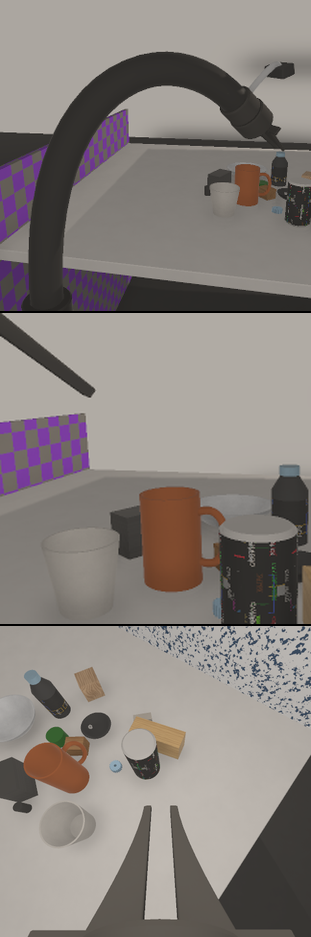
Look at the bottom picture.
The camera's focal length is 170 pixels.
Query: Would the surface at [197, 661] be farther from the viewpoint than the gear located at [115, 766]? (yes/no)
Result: yes
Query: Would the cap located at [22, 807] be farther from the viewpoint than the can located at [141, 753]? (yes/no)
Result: yes
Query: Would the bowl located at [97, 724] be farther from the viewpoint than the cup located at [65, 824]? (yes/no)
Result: yes
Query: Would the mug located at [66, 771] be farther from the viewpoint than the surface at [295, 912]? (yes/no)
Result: no
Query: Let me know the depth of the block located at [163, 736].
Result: Roughly 0.392 meters.
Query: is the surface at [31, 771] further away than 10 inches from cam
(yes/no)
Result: yes
